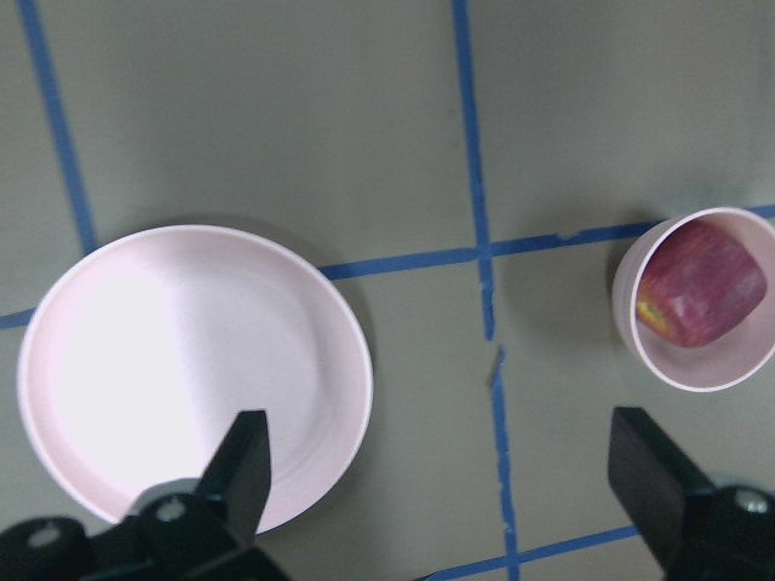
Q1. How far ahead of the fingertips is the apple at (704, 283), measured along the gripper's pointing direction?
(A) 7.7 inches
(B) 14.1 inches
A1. (A) 7.7 inches

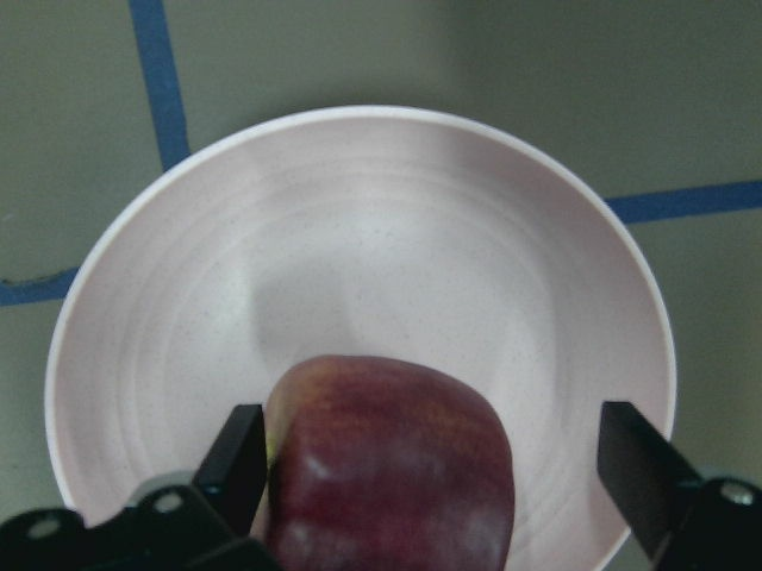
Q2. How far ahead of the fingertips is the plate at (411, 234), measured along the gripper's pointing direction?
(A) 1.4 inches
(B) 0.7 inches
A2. (A) 1.4 inches

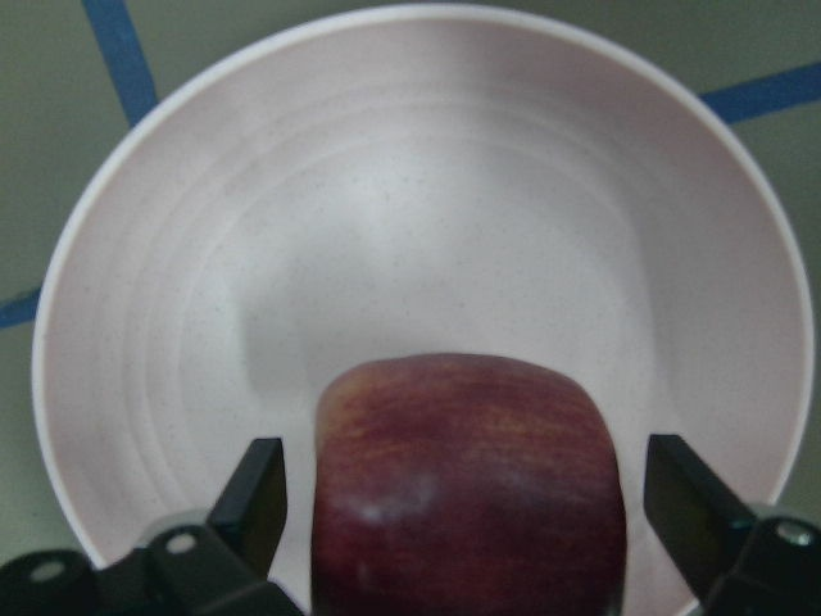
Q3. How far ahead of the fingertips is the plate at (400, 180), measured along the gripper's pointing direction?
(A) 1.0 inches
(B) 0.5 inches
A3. (B) 0.5 inches

